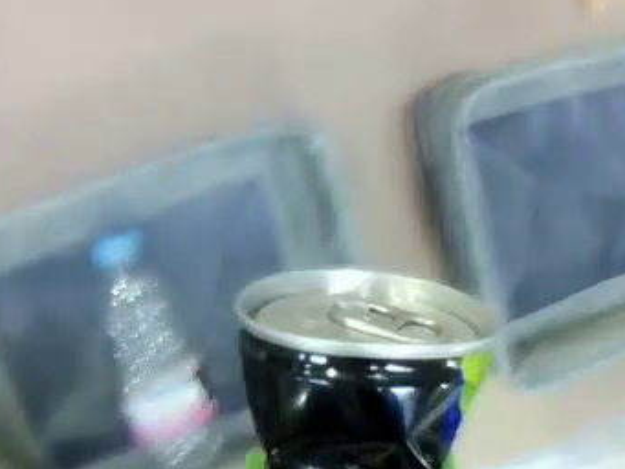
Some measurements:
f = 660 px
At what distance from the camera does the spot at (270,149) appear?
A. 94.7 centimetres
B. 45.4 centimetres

B

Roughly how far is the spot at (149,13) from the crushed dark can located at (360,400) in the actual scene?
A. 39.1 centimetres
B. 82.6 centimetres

A

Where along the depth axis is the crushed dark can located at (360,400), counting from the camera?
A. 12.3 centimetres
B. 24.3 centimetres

A

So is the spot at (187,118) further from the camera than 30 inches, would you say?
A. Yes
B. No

B

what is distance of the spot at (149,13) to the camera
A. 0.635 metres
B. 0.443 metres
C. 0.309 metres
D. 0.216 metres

B

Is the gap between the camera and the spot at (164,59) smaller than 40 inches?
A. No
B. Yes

B

